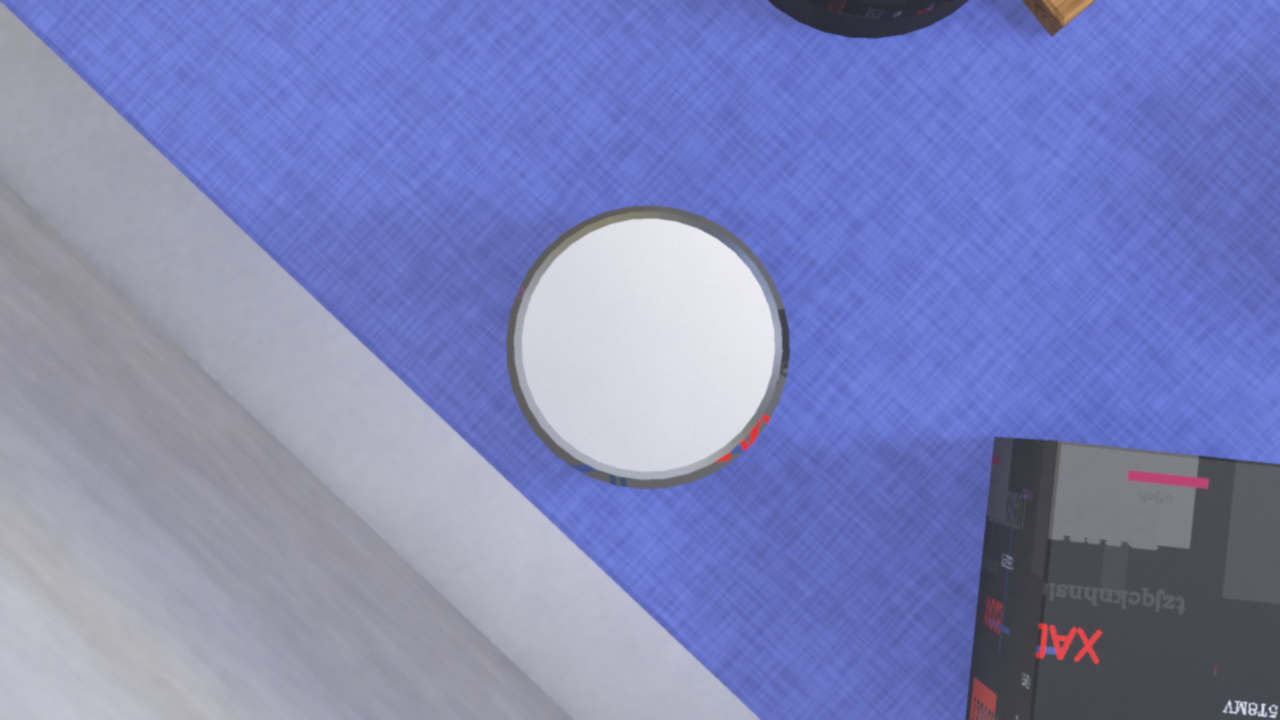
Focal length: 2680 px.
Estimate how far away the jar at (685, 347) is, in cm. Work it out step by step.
Actual span ≈ 7.0 cm
Opposite edges: (506, 347), (789, 347)
Apparent span = 789 - 506 = 283 px
Depth = focal length * actual span / apparent span = 2680 * 7.0 / 283 = 66.3 cm
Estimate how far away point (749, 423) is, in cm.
65.9
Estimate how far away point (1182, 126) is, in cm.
76.9
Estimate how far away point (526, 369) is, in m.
0.658
